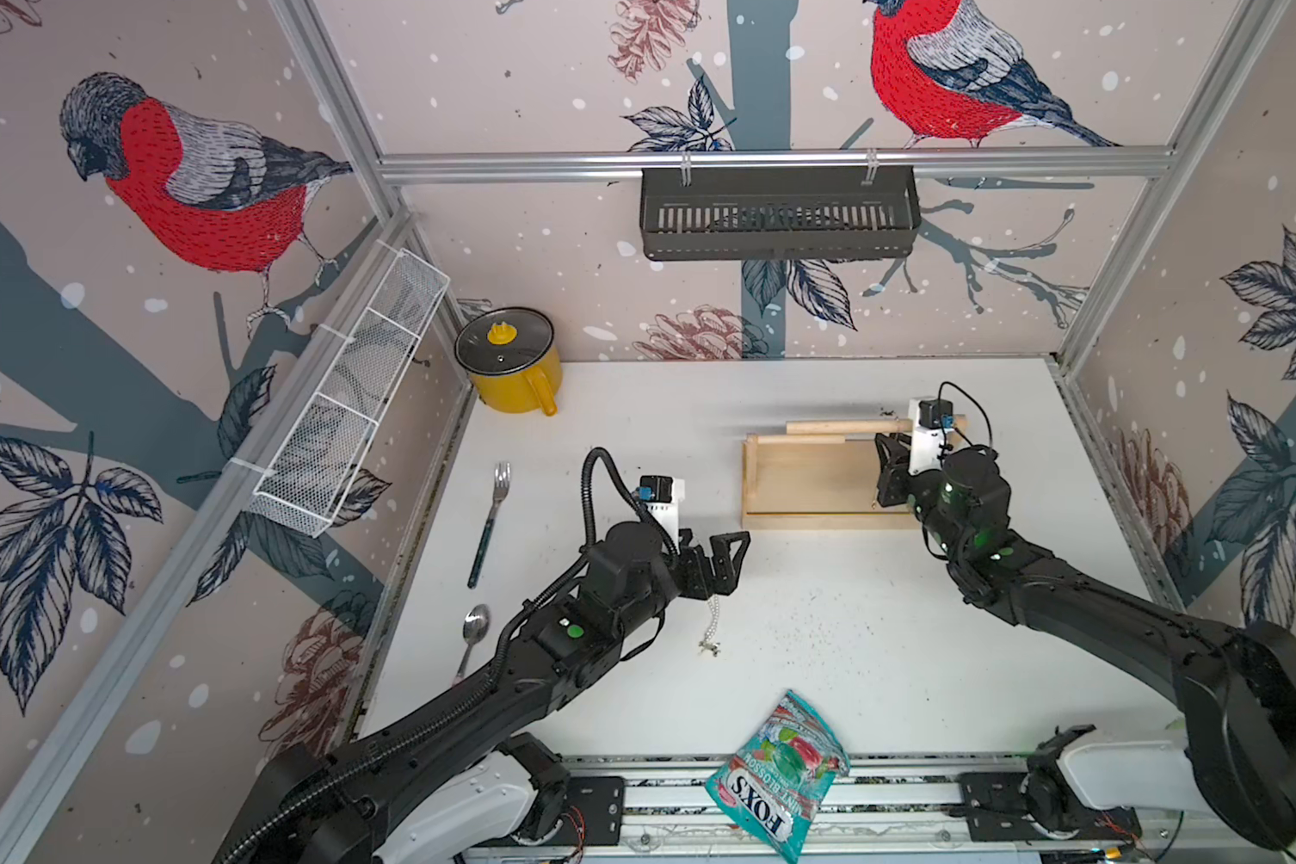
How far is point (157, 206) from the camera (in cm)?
62.1
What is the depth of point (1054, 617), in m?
0.579
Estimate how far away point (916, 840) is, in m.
0.732
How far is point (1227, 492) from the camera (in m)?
0.844
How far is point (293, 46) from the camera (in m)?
0.792
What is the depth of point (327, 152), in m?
0.866
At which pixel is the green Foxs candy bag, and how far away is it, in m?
(774, 787), 0.727 m
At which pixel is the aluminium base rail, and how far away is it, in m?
(668, 804), 0.766 m
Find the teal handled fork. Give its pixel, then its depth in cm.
(502, 475), 105.5 cm
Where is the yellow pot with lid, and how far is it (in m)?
(512, 358), 1.081 m
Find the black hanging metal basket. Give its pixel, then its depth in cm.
(725, 212), 107.7 cm
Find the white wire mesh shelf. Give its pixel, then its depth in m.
(309, 477), 0.801 m
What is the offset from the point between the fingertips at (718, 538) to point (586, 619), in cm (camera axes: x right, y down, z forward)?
-12.8, 4.7, -17.7
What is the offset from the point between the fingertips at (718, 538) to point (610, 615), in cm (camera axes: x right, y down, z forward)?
-9.9, 3.6, -20.1
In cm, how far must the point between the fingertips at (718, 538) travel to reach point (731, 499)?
22.7
